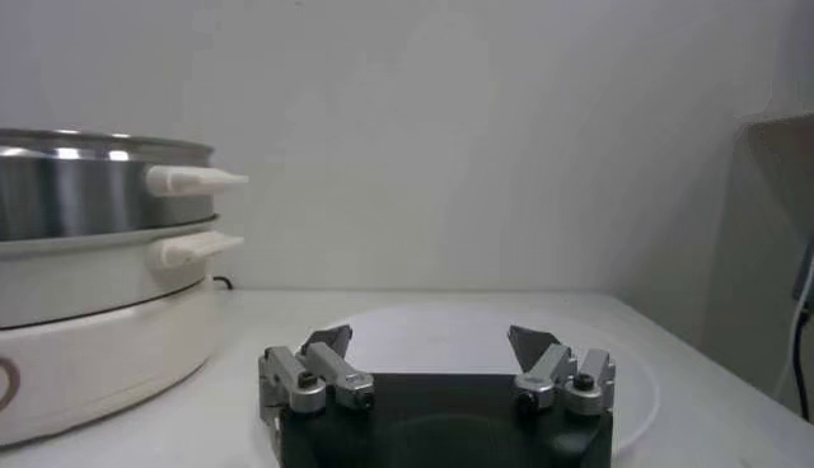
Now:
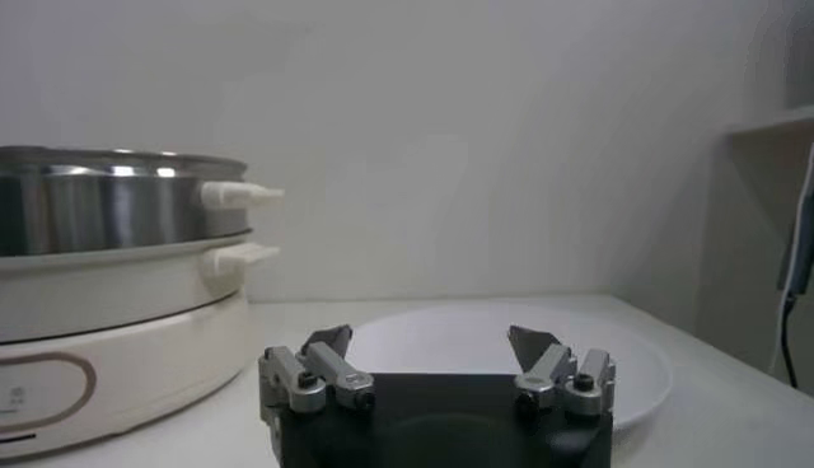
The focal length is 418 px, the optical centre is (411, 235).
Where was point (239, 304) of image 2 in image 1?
[199, 296]
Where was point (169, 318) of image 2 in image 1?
[112, 313]
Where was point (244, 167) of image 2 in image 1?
[209, 150]
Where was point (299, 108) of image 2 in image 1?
[288, 89]
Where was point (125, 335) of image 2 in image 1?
[56, 331]
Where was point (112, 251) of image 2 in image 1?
[39, 240]
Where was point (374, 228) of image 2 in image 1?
[363, 217]
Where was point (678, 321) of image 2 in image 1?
[683, 327]
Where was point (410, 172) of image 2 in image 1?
[402, 159]
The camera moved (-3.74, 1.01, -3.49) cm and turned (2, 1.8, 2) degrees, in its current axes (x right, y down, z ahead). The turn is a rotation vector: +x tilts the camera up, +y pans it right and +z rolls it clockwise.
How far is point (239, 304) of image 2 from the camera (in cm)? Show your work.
In image 1: (199, 296)
Lens distortion: small
With the camera's turn undone = (199, 296) rotated by (-2, -1.8, -2) degrees = (183, 320)
Shift in x = 183 - 239 = -56 px
Pixels from centre = 183 - 411 = -228 px
Depth = (focal length * move right - pixels from centre * move ahead) / shift = (418 * (-3.74) - (-228) * (-3.49)) / (-56) = (-1563.32 - 795.72) / (-56) = -2359.04 / (-56) = 42.1 cm
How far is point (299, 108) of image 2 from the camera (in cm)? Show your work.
In image 1: (288, 89)
Lens distortion: small
With the camera's turn undone = (288, 89) rotated by (-2, -1.8, -2) degrees = (270, 108)
Shift in x = 270 - 299 = -29 px
Pixels from centre = 270 - 411 = -141 px
Depth = (focal length * move right - pixels from centre * move ahead) / shift = (418 * (-3.74) - (-141) * (-3.49)) / (-29) = (-1563.32 - 492.09) / (-29) = -2055.41 / (-29) = 70.9 cm
